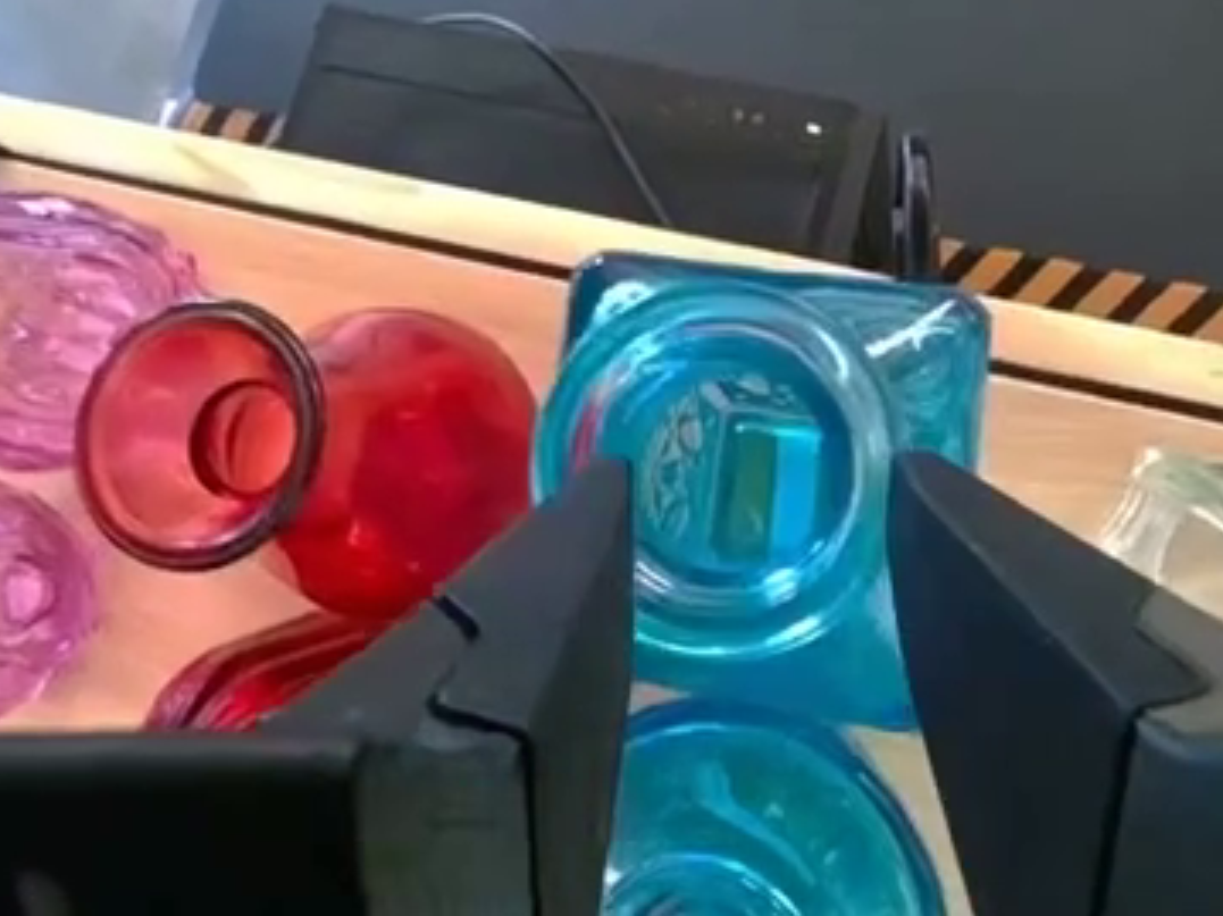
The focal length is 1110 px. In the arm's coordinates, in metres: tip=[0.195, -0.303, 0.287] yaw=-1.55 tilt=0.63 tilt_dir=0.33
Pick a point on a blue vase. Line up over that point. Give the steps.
Blue vase: at (737, 464)
Where the gripper would land: (792, 511)
Gap right in the image ≈ -0.006 m
Gap up in the image ≈ 0.006 m
Image right, in the arm's axes = (cos(yaw), sin(yaw)) = (cos(-1.55), sin(-1.55)) = (0.021, -1.000)
Image up, in the arm's axes = (-sin(yaw), cos(yaw)) = (1.000, 0.021)
Move = gap right × image right + gap up × image up = -0.006 × (0.021, -1.000) + 0.006 × (1.000, 0.021) = (0.006, 0.006) m
Goal = tip + move = (0.195, -0.303) + (0.006, 0.006) = (0.201, -0.297) m
Length of the move = √(0.006² + 0.006²) = 0.008 m
Already lined up (within 0.02 m)? 0.008 < 0.02, so yes
